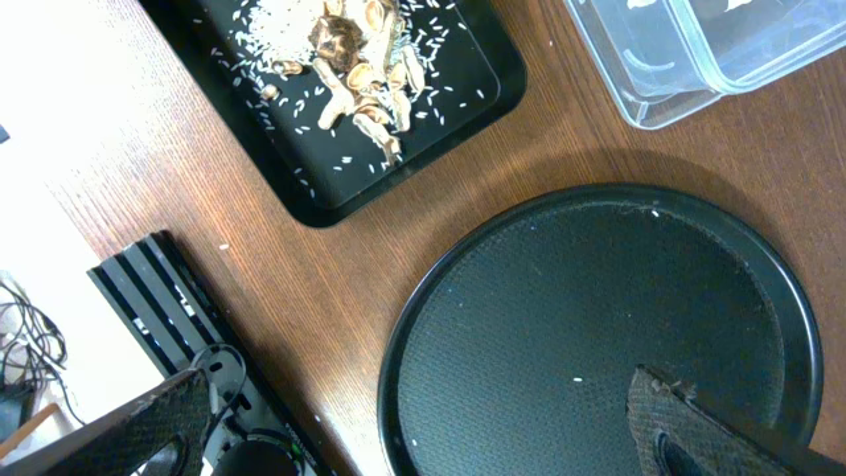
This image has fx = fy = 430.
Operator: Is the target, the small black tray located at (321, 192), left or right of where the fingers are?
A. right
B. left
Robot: B
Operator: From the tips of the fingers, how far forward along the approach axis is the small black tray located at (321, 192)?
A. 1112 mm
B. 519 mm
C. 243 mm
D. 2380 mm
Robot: C
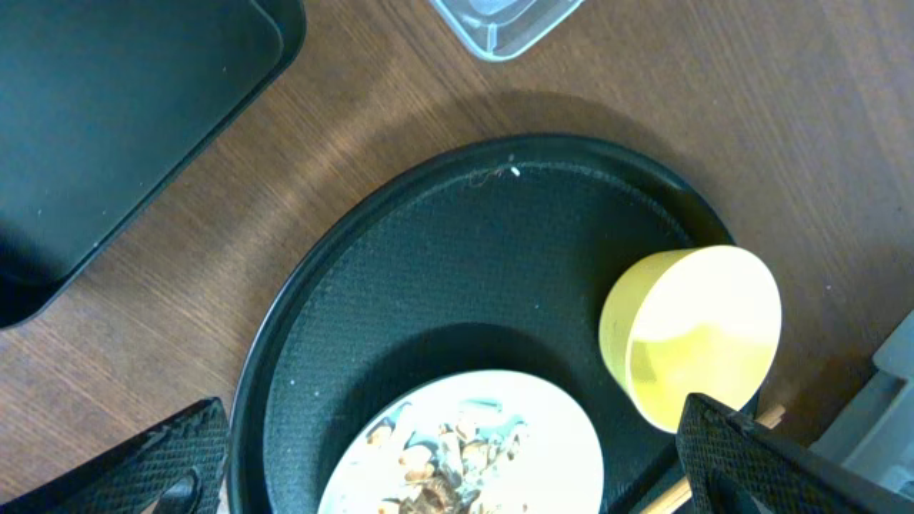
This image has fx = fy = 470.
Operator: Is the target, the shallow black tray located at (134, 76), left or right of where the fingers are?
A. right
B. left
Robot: B
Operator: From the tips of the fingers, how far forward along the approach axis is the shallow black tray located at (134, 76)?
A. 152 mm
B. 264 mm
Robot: A
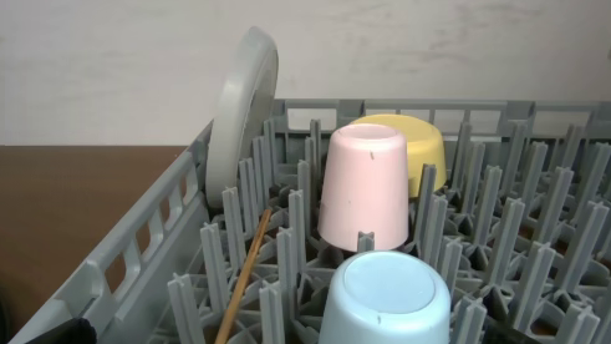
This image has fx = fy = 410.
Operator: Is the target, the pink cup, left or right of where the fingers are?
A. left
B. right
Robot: B
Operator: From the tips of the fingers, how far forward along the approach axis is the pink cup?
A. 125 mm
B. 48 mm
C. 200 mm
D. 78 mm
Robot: C
